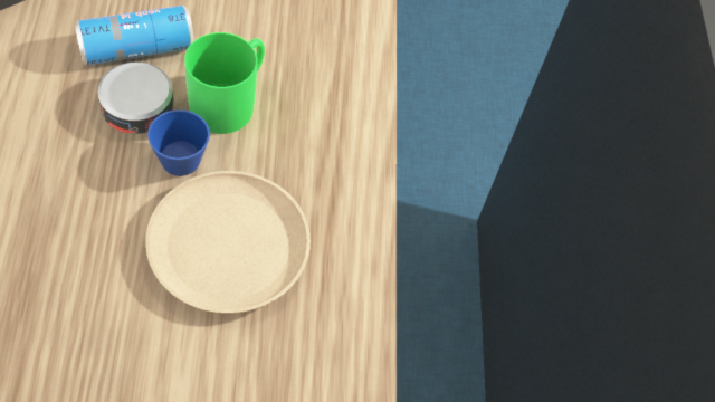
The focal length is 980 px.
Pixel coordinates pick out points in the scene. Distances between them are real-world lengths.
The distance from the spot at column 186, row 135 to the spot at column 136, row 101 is 6.8 centimeters.
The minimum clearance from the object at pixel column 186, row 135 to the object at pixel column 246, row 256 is 1.2 centimeters.
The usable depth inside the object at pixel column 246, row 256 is 1.4 centimeters.
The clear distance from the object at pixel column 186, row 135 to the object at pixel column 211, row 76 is 1.5 centimeters.
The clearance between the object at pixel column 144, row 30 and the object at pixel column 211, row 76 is 4.6 centimeters.
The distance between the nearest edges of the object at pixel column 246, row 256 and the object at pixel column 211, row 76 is 6.4 centimeters.
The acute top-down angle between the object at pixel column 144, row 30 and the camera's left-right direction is 17°.
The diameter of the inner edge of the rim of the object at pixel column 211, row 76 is 7.8 centimeters.
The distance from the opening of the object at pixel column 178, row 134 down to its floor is 4.4 centimeters.
